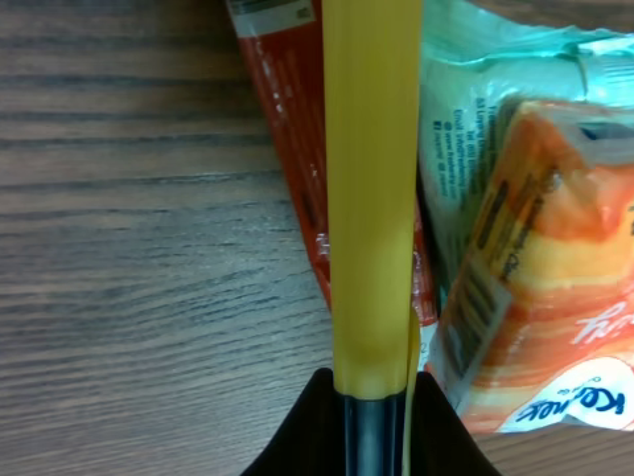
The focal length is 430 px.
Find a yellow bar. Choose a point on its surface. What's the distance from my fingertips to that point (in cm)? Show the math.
Where the fingertips would meet: pixel (379, 393), depth: about 9.5 cm
Yellow bar: pixel (371, 27), depth: about 5.2 cm
Forward = object depth - fingertip depth = 5.2 - 9.5 = -4.3 cm
Right of the fingertips: about -0.1 cm
Down from the fingertips: about -6.0 cm
Straight-line distance = sqrt(forward^2 + right^2 + down^2) = sqrt((-4.3)^2 + (-0.1)^2 + (-6.0)^2) = 7.4 cm
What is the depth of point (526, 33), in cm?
7.4
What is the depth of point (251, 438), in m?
0.151
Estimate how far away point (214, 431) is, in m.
0.145
